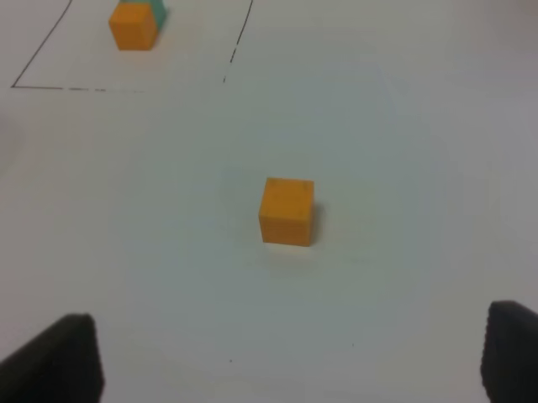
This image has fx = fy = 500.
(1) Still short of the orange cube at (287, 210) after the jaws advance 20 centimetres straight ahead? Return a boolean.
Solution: true
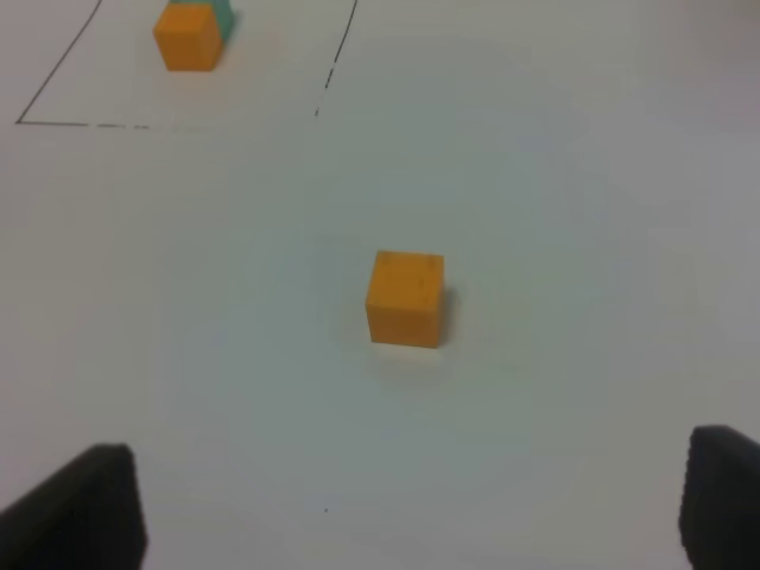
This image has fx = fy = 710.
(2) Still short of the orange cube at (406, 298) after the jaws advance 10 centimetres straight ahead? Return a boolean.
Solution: true
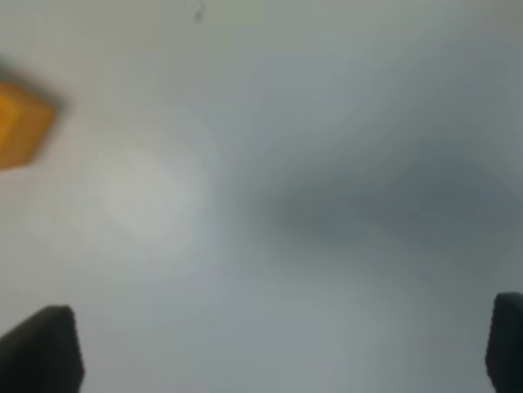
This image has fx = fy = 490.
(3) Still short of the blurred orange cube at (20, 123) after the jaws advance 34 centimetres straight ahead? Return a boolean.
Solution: false
